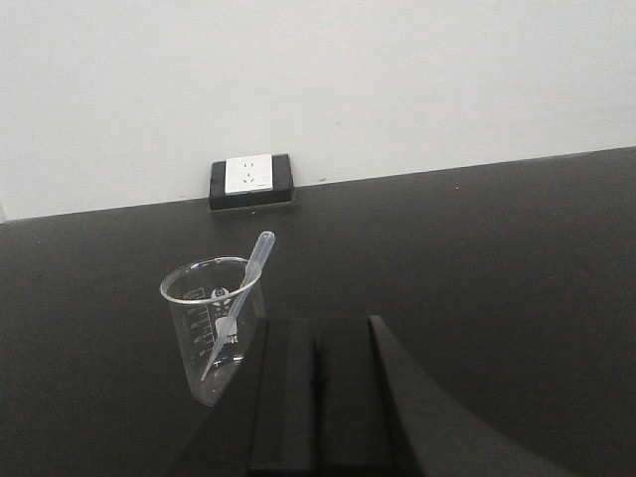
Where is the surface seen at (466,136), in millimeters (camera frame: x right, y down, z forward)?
(271, -158, 903)

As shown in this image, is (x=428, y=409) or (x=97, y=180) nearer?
(x=428, y=409)

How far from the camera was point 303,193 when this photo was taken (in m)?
0.891

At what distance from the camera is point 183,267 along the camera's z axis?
15.61 inches

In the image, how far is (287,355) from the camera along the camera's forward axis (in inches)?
3.88

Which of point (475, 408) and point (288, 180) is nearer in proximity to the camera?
point (475, 408)

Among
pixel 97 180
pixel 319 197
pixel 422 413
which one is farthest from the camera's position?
pixel 97 180

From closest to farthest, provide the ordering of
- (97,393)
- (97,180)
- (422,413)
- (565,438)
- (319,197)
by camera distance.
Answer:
(422,413)
(565,438)
(97,393)
(319,197)
(97,180)

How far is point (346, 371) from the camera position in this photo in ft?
0.315

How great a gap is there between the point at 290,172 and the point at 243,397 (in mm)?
814

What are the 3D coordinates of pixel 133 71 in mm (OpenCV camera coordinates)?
(-321, -264, 855)

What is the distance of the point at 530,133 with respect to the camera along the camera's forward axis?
0.902 metres

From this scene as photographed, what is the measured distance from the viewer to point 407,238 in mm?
638

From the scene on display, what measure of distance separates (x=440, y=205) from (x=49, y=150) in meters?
0.705

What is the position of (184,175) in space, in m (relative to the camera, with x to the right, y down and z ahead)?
(-0.253, -0.089, 0.923)

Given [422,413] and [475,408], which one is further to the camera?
[475,408]

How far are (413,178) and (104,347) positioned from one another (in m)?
0.593

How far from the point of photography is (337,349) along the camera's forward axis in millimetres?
102

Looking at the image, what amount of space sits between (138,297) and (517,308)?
0.413 meters

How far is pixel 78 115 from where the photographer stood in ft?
2.892

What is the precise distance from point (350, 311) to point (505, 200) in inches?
14.24

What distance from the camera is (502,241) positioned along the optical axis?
593mm

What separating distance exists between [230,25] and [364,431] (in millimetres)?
849
